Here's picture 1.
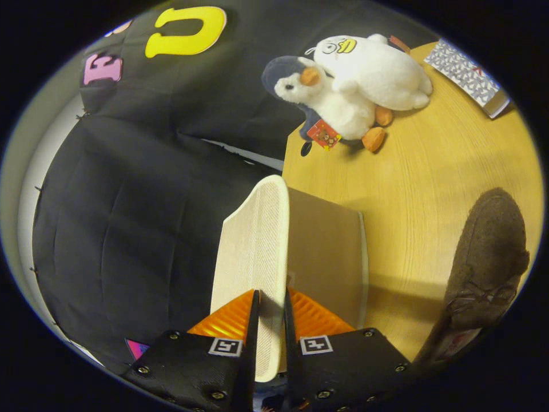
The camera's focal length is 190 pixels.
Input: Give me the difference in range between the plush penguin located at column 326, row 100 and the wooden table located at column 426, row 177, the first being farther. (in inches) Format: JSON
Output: {"estimate_in": 2.1}
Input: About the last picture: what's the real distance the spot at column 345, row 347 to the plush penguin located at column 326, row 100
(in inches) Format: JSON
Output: {"estimate_in": 12.6}
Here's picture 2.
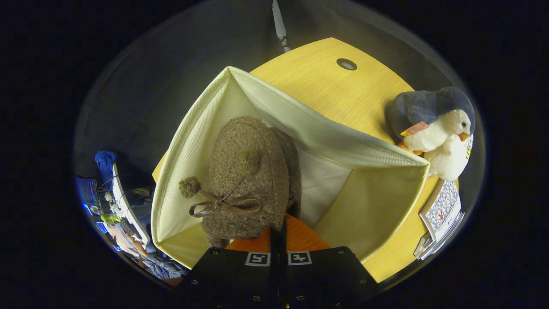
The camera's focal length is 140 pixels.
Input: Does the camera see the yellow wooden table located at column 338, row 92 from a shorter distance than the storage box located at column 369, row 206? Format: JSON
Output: {"estimate": false}
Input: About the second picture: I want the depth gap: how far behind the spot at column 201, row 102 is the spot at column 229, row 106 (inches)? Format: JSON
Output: {"estimate_in": 1.4}
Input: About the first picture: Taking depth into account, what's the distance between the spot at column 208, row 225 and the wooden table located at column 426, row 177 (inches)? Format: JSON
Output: {"estimate_in": 32.9}
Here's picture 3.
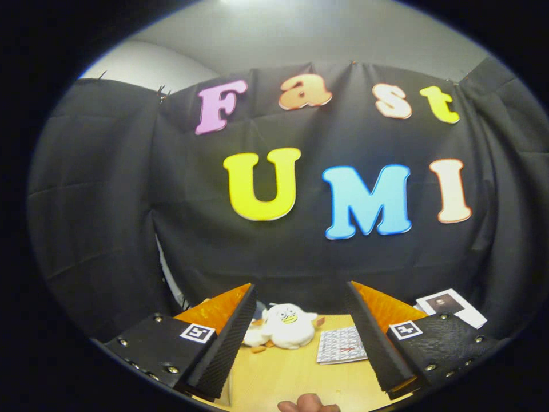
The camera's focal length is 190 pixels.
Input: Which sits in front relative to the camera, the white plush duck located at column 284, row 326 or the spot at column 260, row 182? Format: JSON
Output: {"estimate": "white plush duck located at column 284, row 326"}
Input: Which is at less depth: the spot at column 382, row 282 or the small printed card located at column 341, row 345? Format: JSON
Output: {"estimate": "small printed card located at column 341, row 345"}
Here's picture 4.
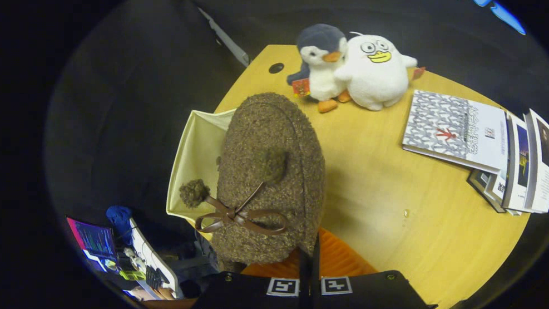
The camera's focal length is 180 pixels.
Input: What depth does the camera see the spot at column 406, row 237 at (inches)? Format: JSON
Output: {"estimate_in": 10.6}
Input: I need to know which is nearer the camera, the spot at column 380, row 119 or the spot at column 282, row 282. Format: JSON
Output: {"estimate": "spot at column 282, row 282"}
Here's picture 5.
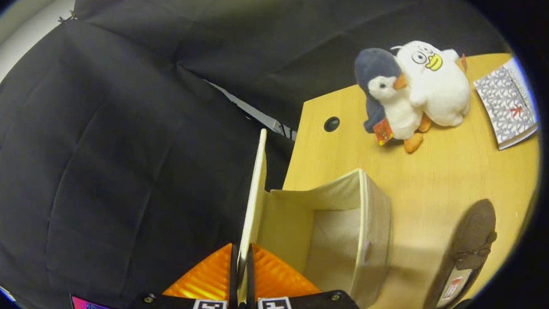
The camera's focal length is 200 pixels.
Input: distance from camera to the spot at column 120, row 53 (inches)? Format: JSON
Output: {"estimate_in": 24.3}
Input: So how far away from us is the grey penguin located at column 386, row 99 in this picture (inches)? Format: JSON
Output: {"estimate_in": 12.6}
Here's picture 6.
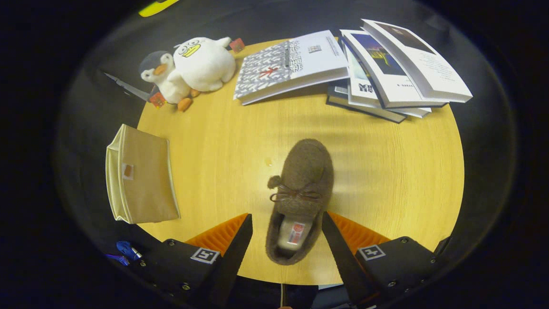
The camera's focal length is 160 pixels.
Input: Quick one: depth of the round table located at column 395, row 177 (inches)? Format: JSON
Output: {"estimate_in": 8.6}
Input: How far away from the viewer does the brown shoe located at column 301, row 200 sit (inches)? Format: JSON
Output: {"estimate_in": 8.1}
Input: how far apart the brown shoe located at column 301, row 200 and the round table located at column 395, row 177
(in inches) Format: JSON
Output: {"estimate_in": 7.3}
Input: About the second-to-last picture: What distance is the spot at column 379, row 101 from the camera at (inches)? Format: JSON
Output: {"estimate_in": 13.4}
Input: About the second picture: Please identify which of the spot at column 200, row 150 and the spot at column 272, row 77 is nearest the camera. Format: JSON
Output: {"estimate": "spot at column 200, row 150"}
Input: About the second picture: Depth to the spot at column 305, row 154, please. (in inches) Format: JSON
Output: {"estimate_in": 10.1}
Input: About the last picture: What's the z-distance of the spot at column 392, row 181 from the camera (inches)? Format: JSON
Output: {"estimate_in": 8.6}
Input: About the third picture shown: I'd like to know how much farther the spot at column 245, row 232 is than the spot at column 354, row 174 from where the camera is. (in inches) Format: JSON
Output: {"estimate_in": 5.4}
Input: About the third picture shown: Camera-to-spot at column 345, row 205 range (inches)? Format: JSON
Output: {"estimate_in": 25.8}
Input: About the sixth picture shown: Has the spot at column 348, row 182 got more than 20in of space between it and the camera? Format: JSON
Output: {"estimate": false}
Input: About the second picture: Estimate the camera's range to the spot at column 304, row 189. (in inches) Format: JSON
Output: {"estimate_in": 9.9}
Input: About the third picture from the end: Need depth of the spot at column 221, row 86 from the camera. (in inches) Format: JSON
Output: {"estimate_in": 36.8}
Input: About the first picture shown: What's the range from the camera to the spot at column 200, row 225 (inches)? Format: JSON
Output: {"estimate_in": 32.3}
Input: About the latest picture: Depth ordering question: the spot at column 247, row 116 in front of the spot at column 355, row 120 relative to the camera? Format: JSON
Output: {"estimate": false}
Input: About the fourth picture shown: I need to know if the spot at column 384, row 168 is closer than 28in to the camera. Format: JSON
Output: {"estimate": true}
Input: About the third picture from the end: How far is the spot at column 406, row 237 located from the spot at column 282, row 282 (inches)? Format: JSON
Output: {"estimate_in": 14.4}
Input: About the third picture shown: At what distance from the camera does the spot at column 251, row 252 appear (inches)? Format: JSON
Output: {"estimate_in": 30.5}
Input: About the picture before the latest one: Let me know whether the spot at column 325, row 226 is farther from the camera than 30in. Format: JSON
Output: {"estimate": false}
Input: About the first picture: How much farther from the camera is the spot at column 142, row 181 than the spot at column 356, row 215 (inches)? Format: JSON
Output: {"estimate_in": 19.0}
